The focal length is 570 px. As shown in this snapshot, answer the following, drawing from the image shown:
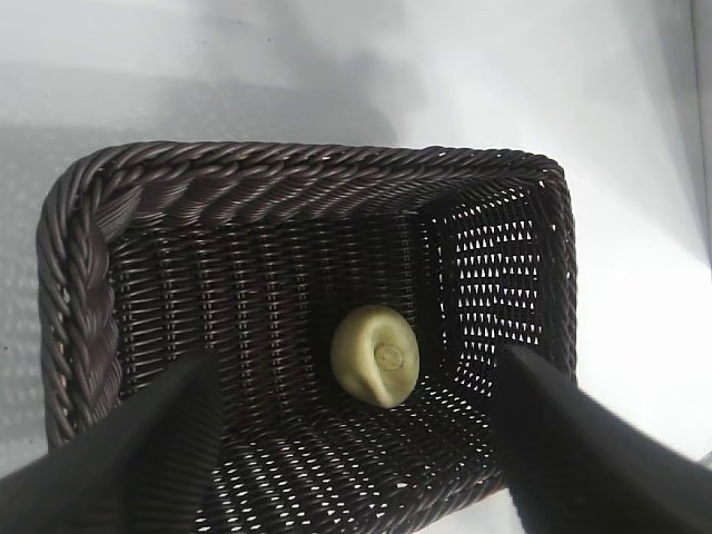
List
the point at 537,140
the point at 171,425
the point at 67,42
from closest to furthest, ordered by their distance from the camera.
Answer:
1. the point at 171,425
2. the point at 67,42
3. the point at 537,140

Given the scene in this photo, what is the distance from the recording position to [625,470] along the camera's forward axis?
0.244ft

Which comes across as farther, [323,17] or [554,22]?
[554,22]

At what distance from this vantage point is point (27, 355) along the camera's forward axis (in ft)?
0.923

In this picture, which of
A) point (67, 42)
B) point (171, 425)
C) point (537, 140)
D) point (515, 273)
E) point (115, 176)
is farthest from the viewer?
point (537, 140)

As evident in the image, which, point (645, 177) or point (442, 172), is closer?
point (442, 172)

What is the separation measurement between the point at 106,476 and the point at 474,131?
41.5cm

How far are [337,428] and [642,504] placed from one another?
0.292 m

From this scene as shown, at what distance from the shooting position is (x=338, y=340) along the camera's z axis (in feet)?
1.169

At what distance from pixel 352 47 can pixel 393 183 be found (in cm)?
14.1

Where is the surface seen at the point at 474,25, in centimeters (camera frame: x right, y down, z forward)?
(8.7, -17.7, 45.0)

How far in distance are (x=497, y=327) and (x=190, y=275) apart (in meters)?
0.195

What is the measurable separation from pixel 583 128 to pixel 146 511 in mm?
526

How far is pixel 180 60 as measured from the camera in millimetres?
323

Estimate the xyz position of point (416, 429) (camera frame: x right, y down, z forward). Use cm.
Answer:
(3.2, 10.8, 34.8)

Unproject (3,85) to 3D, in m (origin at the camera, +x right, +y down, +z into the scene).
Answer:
(-0.171, -0.080, 0.276)

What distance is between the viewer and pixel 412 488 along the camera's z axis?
297 millimetres

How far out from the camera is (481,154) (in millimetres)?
303

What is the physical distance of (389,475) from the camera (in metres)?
0.305

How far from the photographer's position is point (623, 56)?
561mm

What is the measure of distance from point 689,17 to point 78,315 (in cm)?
67.9

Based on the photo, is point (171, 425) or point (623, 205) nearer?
point (171, 425)

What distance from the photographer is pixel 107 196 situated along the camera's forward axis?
0.209m
